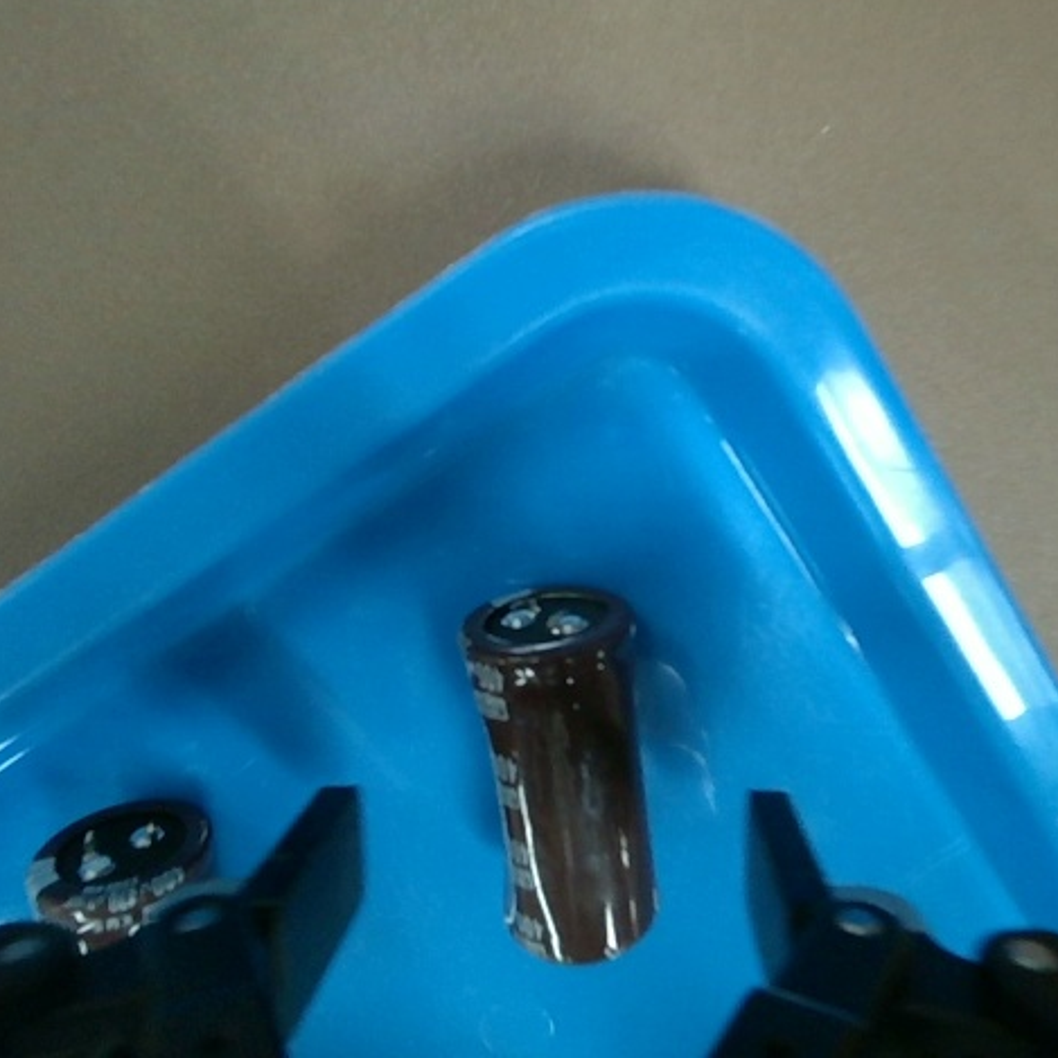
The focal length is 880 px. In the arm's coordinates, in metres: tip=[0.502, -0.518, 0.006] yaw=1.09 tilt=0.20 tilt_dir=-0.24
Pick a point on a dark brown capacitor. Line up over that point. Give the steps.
Dark brown capacitor: pixel (562, 788)
Spot straight below the gripper: (552, 856)
Gap right in the picture ≈ 0.003 m
Gap up in the picture ≈ 0.025 m
Picture right, in the arm's axes = (cos(yaw), sin(yaw)) = (cos(1.09), sin(1.09)) = (0.462, 0.887)
Picture up, in the arm's axes = (-sin(yaw), cos(yaw)) = (-0.887, 0.462)
Move = gap right × picture right + gap up × picture up = 0.003 × (0.462, 0.887) + 0.025 × (-0.887, 0.462) = (-0.021, 0.014) m
New position = tip + move = (0.502, -0.518) + (-0.021, 0.014) = (0.481, -0.504) m
Distance to move = √((-0.021)² + 0.014²) = 0.025 m
Lined up before moving (within 0.02 m)? 0.025 ≥ 0.02, so no
